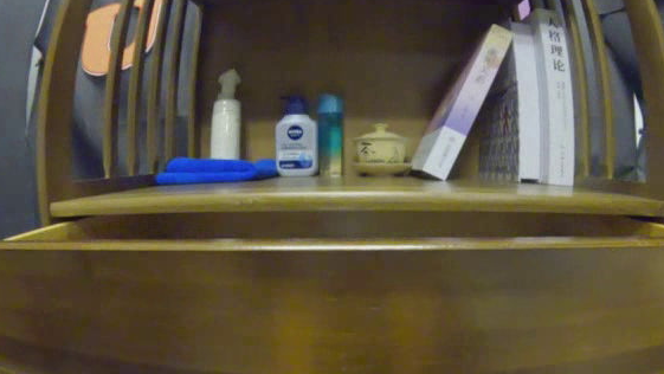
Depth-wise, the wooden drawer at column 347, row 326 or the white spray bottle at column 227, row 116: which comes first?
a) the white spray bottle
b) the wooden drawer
b
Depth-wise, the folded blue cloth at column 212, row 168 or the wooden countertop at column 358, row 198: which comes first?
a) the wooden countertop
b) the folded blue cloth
a
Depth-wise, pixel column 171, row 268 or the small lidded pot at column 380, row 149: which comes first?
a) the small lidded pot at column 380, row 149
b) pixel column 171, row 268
b
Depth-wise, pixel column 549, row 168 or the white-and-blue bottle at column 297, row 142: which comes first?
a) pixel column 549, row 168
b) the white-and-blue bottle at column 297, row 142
a
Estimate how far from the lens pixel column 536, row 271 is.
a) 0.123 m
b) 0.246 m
a
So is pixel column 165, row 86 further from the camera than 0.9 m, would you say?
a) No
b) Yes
a
